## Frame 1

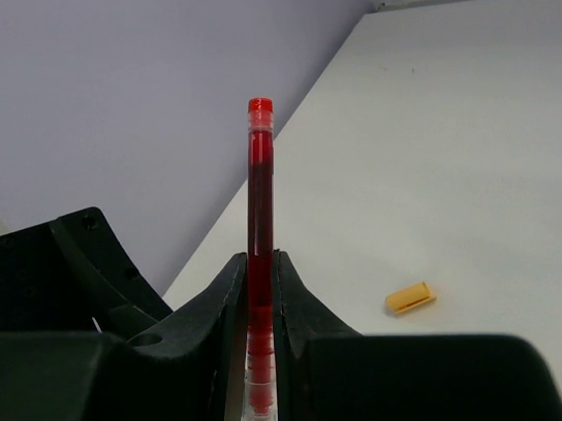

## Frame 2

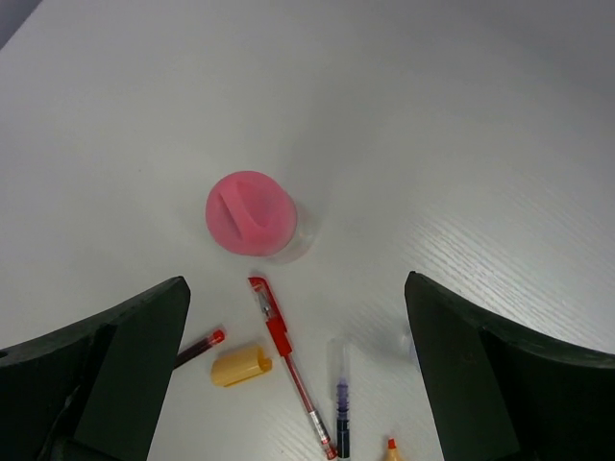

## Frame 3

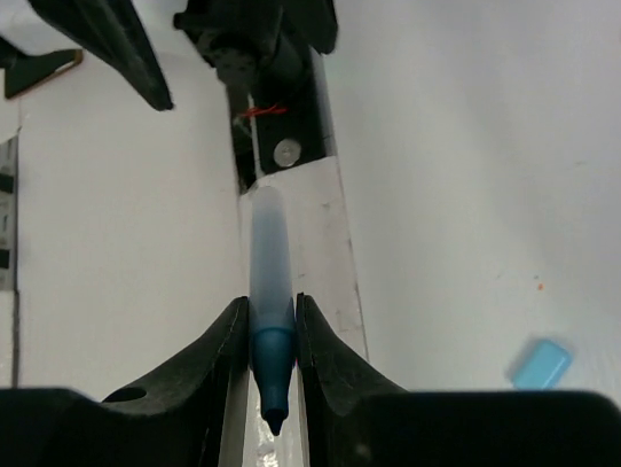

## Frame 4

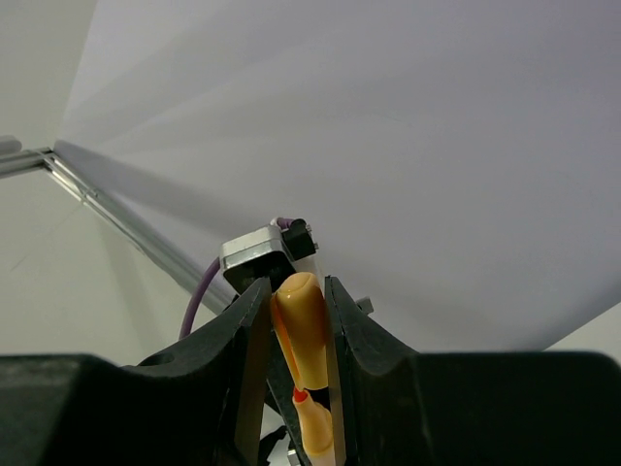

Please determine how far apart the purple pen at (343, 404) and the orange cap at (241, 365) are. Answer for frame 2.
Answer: Approximately 82 mm.
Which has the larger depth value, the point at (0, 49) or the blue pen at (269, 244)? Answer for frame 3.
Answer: The point at (0, 49).
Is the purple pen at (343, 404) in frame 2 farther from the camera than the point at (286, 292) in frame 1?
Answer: Yep.
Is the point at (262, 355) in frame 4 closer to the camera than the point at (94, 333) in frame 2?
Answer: Nope.
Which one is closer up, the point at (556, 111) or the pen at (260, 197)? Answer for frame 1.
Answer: The pen at (260, 197).
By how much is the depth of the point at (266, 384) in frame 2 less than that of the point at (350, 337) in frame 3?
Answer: 101 mm.
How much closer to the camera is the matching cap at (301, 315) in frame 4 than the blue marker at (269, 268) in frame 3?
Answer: 25 mm.
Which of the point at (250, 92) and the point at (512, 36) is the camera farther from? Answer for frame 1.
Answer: The point at (250, 92).
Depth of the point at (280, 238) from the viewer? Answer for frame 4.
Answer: Approximately 237 mm.
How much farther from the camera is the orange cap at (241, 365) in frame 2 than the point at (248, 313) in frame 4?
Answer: 179 mm.
